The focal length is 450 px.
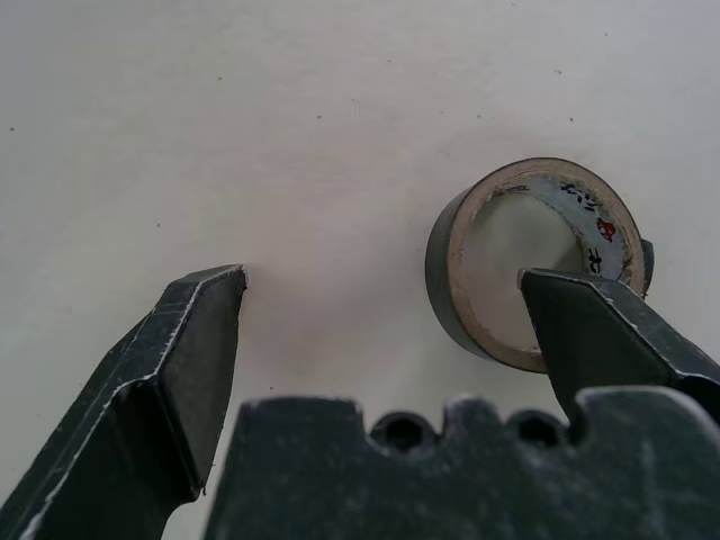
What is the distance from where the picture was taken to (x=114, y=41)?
108mm

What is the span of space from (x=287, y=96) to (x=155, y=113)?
33 mm

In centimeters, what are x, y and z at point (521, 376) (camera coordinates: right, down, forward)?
(4.2, 2.8, 11.2)

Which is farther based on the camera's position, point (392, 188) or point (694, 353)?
point (392, 188)

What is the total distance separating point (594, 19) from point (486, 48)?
34 millimetres

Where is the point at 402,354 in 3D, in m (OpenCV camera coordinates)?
(0.012, 0.022, 0.111)

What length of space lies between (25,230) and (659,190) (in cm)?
16.3

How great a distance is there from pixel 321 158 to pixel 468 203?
3.9 centimetres

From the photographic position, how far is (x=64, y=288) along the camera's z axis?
104mm

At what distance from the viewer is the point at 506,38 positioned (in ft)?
0.398

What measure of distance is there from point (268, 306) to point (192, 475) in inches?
1.88

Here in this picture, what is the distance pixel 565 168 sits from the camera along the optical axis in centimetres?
10.4

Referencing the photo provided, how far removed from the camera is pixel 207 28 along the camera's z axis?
0.112 m

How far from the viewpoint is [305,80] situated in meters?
0.114

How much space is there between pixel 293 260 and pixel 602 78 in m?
0.100

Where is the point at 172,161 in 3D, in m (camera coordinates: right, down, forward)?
(-0.044, -0.026, 0.108)

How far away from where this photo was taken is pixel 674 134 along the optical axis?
0.125 meters

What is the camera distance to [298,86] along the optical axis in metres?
0.114

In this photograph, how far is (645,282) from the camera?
11.5 cm
